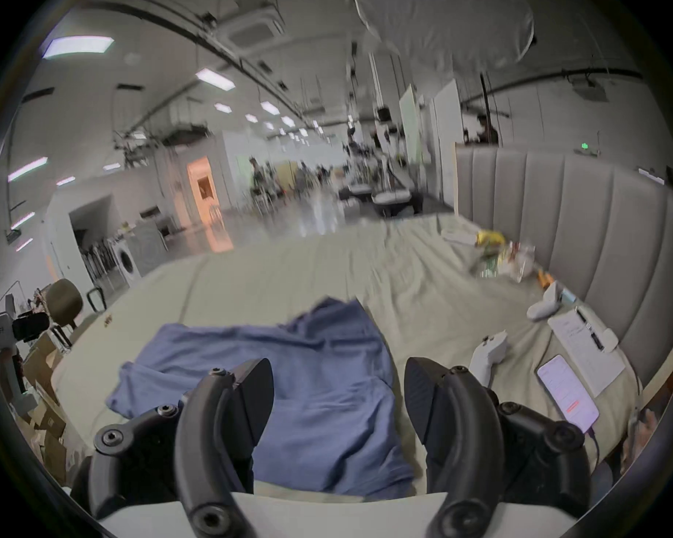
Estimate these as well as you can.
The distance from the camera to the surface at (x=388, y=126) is 2.20 m.
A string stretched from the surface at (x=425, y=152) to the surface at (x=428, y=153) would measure 0.05 m.
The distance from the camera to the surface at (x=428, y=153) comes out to 3.03 m.
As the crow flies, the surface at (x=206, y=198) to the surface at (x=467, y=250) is 7.79 m.
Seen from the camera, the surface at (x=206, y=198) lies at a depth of 6.09 m.
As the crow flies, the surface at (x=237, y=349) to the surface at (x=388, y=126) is 2.82 m.
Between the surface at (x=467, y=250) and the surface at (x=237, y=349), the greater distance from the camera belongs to the surface at (x=467, y=250).
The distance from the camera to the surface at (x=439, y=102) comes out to 2.13 m.
